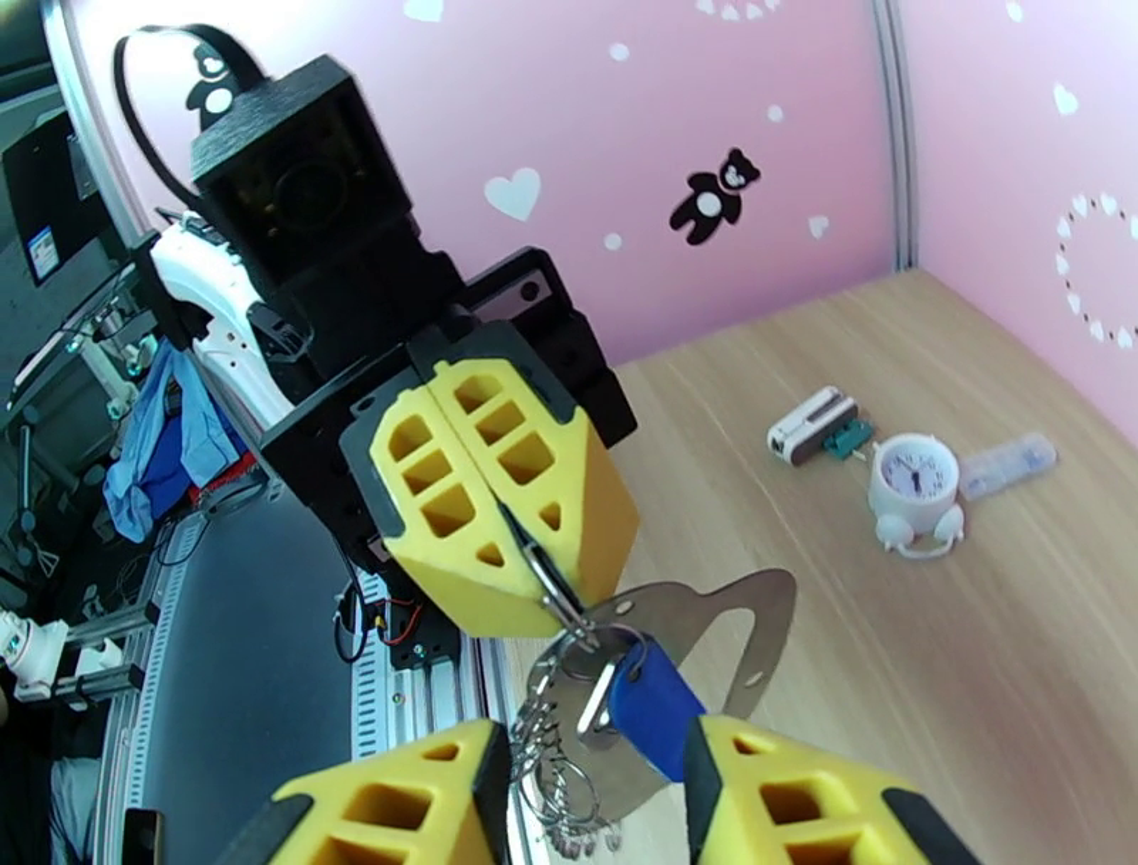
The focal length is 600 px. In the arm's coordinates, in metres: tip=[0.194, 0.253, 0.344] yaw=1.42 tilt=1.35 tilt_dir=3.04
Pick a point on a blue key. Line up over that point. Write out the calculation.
Blue key: pixel (653, 706)
Where the gripper would land: (647, 806)
Error right in the image ≈ 0.006 m
Error up in the image ≈ 0.017 m
Image right, in the arm's axes = (cos(yaw), sin(yaw)) = (cos(1.42), sin(1.42)) = (0.150, 0.989)
Image up, in the arm's axes = (-sin(yaw), cos(yaw)) = (-0.989, 0.150)
Move = error right × image right + error up × image up = 0.006 × (0.150, 0.989) + 0.017 × (-0.989, 0.150) = (-0.016, 0.008) m
Goal = tip + move = (0.194, 0.253) + (-0.016, 0.008) = (0.178, 0.261) m
Distance to move = √((-0.016)² + 0.008²) = 0.018 m
Lined up before the move (within 0.02 m)? 0.018 < 0.02, so yes
